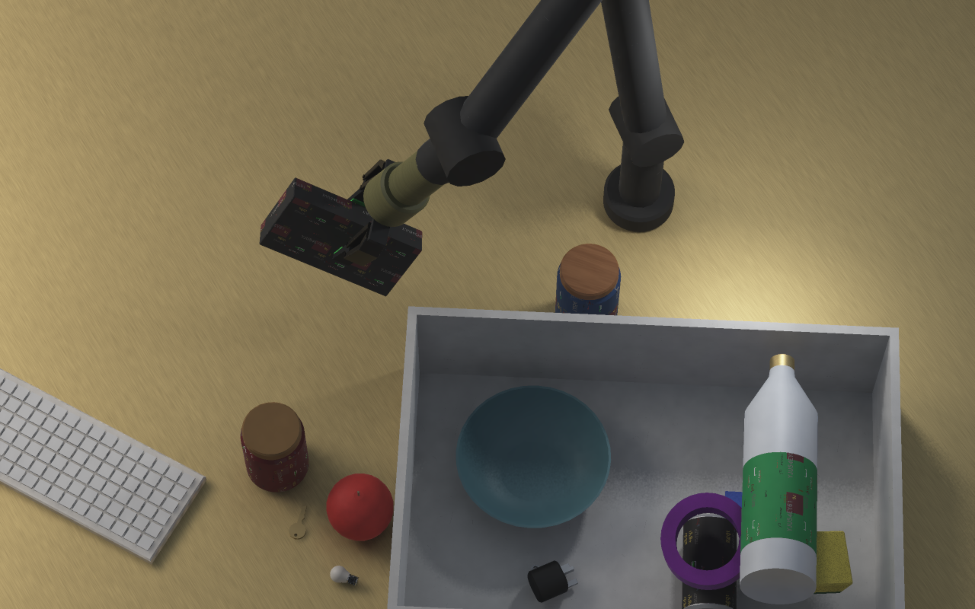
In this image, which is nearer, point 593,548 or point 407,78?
point 593,548

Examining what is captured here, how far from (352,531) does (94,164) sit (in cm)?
65.5

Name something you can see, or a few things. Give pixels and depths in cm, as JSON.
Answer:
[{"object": "bottle", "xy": [779, 490], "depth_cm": 313.0}]

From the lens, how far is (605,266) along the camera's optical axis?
3343mm

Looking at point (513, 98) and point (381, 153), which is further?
point (381, 153)

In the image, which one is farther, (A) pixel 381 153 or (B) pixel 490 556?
(A) pixel 381 153

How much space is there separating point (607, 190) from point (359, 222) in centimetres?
38.4

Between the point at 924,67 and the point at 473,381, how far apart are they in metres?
0.772

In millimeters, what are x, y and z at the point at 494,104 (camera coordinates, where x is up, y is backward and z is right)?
(225, -3027, 8)

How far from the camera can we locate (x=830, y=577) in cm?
319.8

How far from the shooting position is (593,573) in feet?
10.882

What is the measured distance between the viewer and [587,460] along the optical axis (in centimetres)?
336.6

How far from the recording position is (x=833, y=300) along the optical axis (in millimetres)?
3490

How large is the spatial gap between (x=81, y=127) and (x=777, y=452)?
1.074m

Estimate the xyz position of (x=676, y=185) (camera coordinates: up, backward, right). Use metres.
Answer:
(0.158, -3.566, 0.251)

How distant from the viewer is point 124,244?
138.81 inches

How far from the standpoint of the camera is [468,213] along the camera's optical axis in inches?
139.64

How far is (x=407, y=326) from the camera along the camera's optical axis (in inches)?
129.24
